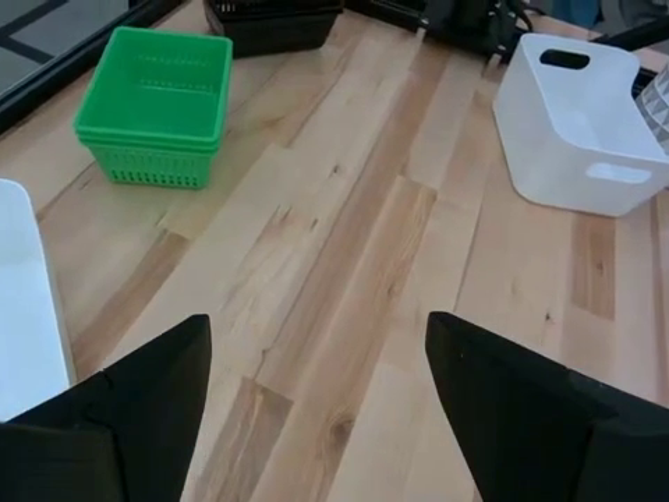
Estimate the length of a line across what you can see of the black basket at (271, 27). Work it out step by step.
Actual span ≈ 14.7 cm
Edge pixels: (212, 28), (331, 28)
Span in pixels = 331 − 212 = 119 px
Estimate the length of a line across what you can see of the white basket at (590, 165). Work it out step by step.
Actual span ≈ 22.0 cm
Edge pixels: (521, 39), (631, 208)
Span in pixels = √((631 − 521)² + (208 − 39)²) = 202 px
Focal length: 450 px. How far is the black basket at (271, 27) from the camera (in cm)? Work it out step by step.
Distance from the camera = focal length × actual span / span in pixels = 450 × 14.7 / 119 = 55.6 cm
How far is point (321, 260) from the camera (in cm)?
39.2
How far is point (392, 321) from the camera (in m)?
0.36
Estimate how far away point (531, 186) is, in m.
0.46
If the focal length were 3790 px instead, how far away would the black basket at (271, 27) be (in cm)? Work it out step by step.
Distance from the camera = focal length × actual span / span in pixels = 3790 × 14.7 / 119 = 468.2 cm
